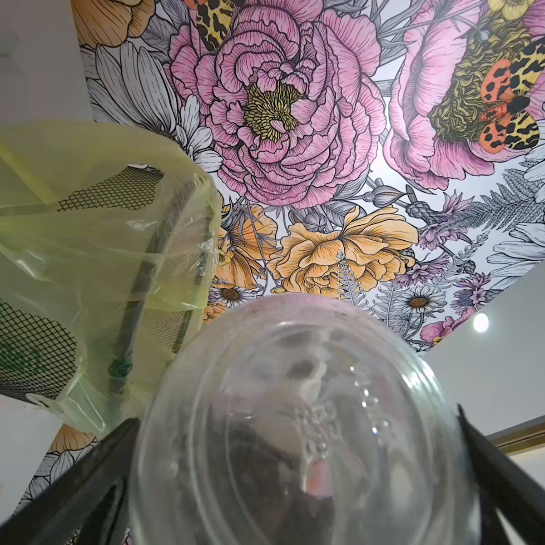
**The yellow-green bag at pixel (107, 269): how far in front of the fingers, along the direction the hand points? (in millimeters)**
96 millimetres

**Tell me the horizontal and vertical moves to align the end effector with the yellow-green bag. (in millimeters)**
Left 110 millimetres; up 5 millimetres

